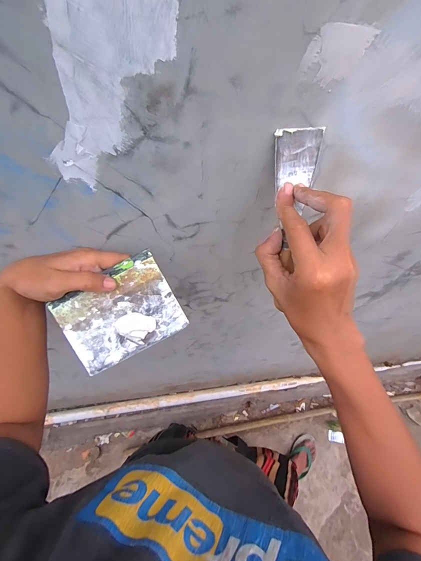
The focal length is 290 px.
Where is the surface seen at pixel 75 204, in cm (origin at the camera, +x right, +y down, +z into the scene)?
(-12.0, -6.7, 26.3)

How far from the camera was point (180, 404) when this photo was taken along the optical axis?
130.6 centimetres

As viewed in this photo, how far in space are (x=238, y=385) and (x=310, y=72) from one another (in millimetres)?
1301

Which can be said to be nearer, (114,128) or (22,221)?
(114,128)

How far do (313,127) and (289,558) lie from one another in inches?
13.47

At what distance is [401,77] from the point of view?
0.202m

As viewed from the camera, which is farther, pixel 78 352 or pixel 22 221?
pixel 78 352

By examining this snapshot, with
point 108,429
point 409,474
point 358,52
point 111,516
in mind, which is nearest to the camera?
point 358,52

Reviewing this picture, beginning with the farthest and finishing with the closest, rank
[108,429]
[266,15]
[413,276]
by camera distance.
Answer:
[108,429]
[413,276]
[266,15]

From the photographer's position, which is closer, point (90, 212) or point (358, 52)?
point (358, 52)

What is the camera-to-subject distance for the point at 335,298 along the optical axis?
0.230 metres

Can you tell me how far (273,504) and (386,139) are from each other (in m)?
0.348

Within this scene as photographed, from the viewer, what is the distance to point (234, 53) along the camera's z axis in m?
0.175

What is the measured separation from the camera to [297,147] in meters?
0.233

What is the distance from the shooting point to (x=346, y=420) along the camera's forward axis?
0.277 m

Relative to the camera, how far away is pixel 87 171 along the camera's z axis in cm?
23.3

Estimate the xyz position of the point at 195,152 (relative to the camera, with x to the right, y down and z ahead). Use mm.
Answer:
(-12, -101, 232)

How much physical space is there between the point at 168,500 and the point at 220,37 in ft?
1.137

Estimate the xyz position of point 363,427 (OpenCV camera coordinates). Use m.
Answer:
(0.138, 0.133, 0.267)

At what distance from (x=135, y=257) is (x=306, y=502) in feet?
4.540

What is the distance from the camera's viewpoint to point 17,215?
0.861 feet

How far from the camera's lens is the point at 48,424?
1267 millimetres

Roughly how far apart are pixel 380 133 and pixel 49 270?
12.39 inches
